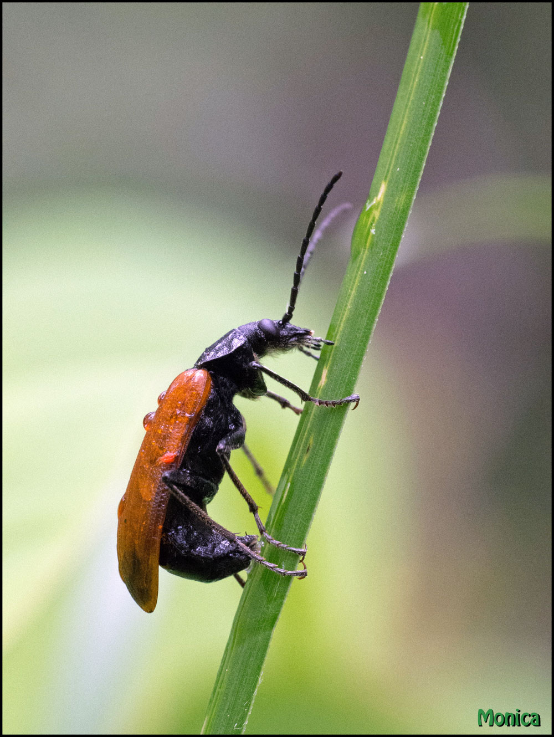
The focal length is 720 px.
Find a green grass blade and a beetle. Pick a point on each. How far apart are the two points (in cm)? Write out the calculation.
Green grass blade: at (347, 354), depth ~ 2.0 cm
Beetle: at (205, 455), depth ~ 2.9 cm
Difference in the image plane ~ 0.6 cm
Depth difference = 2.9 - 2.0 = 0.9 cm
Total distance = sqrt(difference in the image plane**2 + depth difference**2) = sqrt(0.6**2 + 0.9**2) = 1.1 cm
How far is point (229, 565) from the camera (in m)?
0.026
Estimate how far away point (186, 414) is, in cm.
2.8
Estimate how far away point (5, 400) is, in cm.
4.2
